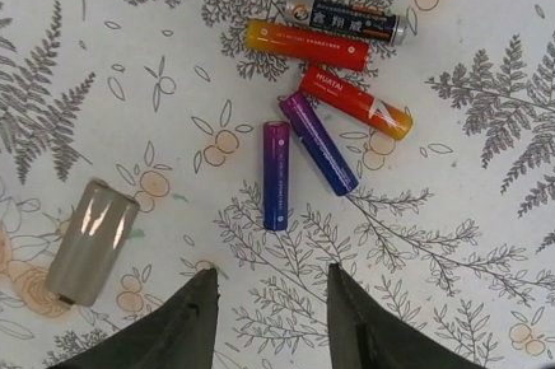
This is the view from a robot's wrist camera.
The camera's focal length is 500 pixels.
Prompt: How far do the arm's fingertips sit from the blue-purple battery seen at [278, 130]?
Response: 6.3 cm

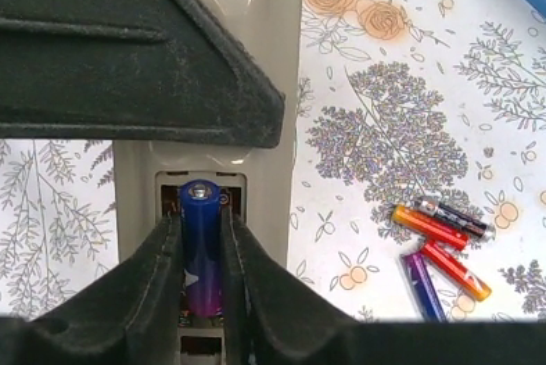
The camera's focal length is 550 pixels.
Prompt: How far do the arm's fingertips sit from the thin blue-purple cylinder battery seen at [200, 196]?
Response: 1.4 cm

